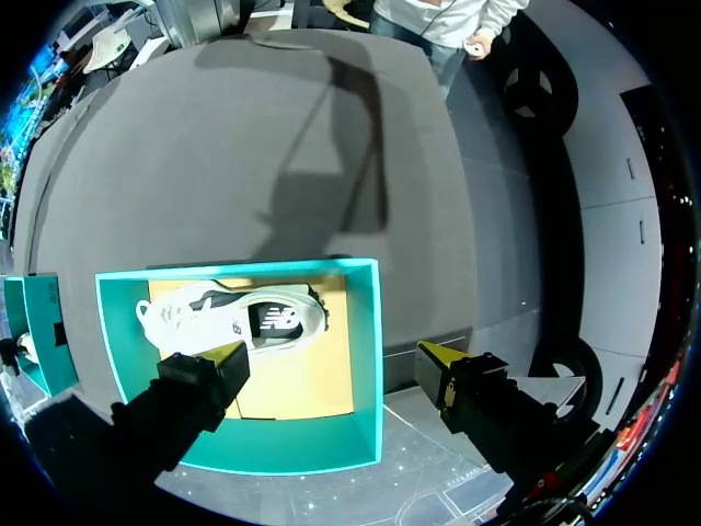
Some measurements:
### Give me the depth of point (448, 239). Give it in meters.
0.423 meters.

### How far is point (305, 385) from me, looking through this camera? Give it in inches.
14.1 inches.

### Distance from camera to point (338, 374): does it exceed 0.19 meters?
Yes.

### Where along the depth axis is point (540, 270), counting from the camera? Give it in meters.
1.495 meters.

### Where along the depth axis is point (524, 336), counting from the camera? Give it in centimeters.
145.7 centimeters.

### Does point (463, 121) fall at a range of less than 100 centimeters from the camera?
No.

